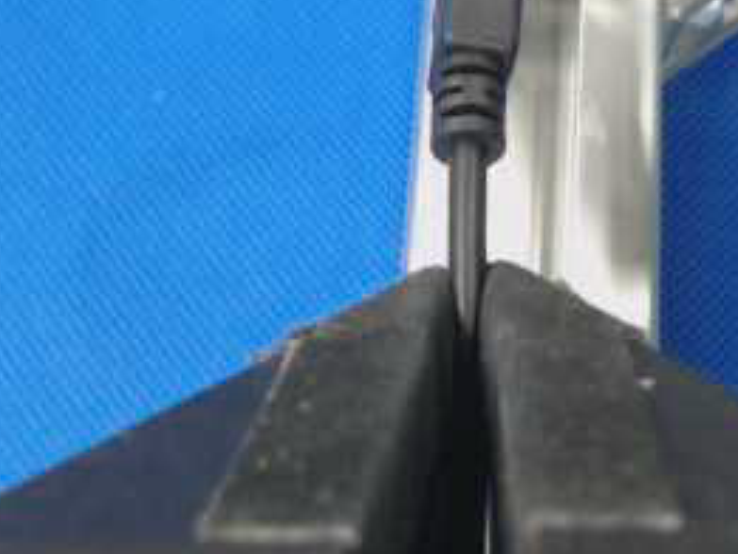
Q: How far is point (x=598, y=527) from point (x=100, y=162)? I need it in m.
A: ~0.165 meters
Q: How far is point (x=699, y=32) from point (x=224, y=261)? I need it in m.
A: ~0.069 meters
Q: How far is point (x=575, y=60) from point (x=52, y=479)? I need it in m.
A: ~0.132 meters
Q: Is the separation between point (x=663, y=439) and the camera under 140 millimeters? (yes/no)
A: Yes
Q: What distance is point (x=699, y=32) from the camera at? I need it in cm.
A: ~24.0 centimeters
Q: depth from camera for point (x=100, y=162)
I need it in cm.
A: ~24.8 centimeters
